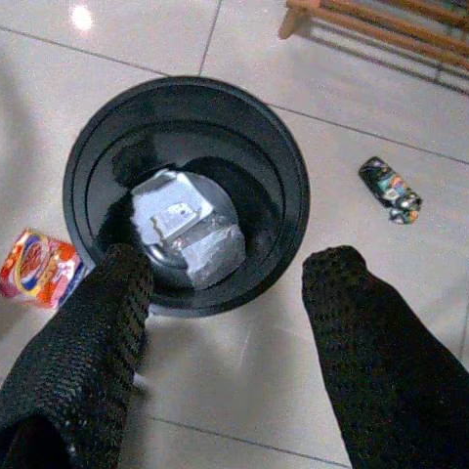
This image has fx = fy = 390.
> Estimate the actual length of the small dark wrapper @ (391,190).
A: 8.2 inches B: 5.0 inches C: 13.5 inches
B
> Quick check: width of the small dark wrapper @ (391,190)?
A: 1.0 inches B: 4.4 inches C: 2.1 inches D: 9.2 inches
C
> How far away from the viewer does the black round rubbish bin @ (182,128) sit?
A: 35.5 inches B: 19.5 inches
B
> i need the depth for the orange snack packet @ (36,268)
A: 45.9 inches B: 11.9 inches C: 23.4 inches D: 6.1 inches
C
